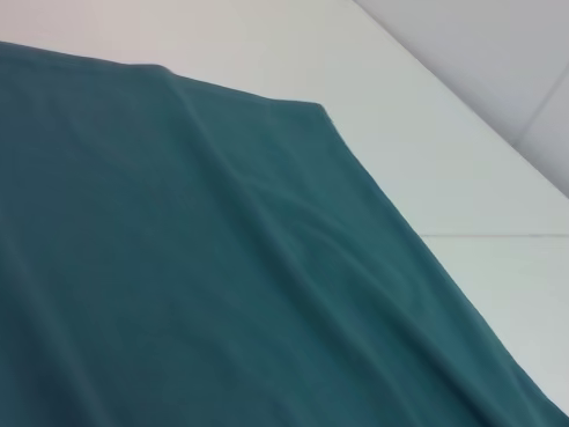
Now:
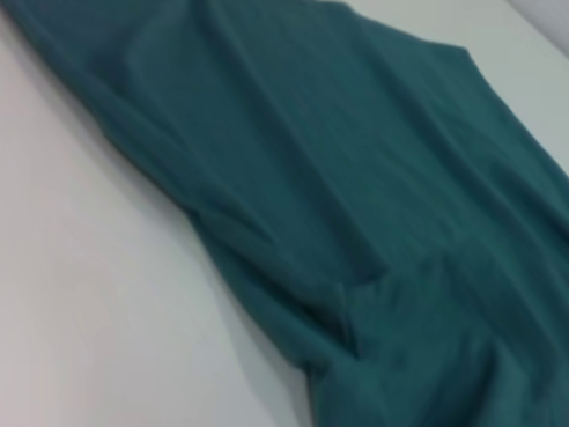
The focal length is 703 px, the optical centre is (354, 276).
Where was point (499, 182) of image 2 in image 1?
[356, 305]
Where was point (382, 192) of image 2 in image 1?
[182, 380]
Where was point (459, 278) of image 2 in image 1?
out of view
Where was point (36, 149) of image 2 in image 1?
out of view
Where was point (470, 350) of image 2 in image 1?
out of view
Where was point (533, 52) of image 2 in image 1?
[407, 86]
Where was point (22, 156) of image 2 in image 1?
out of view
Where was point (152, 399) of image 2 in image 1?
out of view
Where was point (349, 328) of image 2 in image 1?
out of view
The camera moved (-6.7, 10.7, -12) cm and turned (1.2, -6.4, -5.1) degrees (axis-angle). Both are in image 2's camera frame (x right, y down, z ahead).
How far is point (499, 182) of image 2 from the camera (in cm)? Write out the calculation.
Same point in image 1: (356, 305)
Lens distortion: small
With the camera's turn undone = (356, 305) rotated by (-1.2, 6.4, 5.1) degrees = (432, 324)
Shift in y = 324 − 182 = 142 px
Pixels from centre = 324 − 276 = 48 px
Depth = (focal length × move down − pixels from centre × move ahead) / shift = (703 × 10.7 − 48 × (-12)) / 142 = (7522.1 − (-576)) / 142 = 8098.1 / 142 = 57.0 cm
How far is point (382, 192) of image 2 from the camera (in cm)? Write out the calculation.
Same point in image 1: (182, 380)
Lens distortion: small
With the camera's turn undone = (182, 380) rotated by (-1.2, 6.4, 5.1) degrees = (254, 381)
Shift in y = 381 − 192 = 189 px
Pixels from centre = 381 − 276 = 105 px
Depth = (focal length × move down − pixels from centre × move ahead) / shift = (703 × 10.7 − 105 × (-12)) / 189 = (7522.1 − (-1260)) / 189 = 8782.1 / 189 = 46.5 cm
